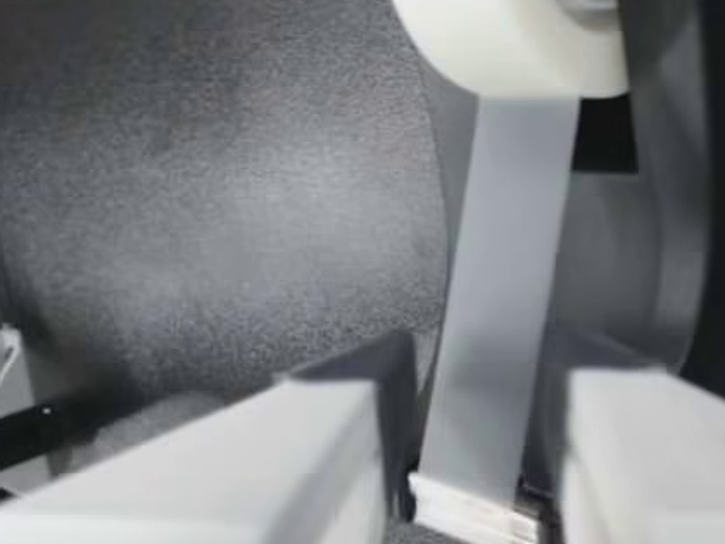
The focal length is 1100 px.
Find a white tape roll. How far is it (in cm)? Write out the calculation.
Location: (489, 6)
Endpoints: (397, 9), (615, 9)
Span in the image = 615 - 397 = 218 px
True span ~ 2.8 cm
Depth = focal length * true span / span in the image = 1100 * 2.8 / 218 = 14.1 cm
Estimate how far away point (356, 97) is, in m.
0.244
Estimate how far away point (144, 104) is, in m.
0.300
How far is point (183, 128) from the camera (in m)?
0.291
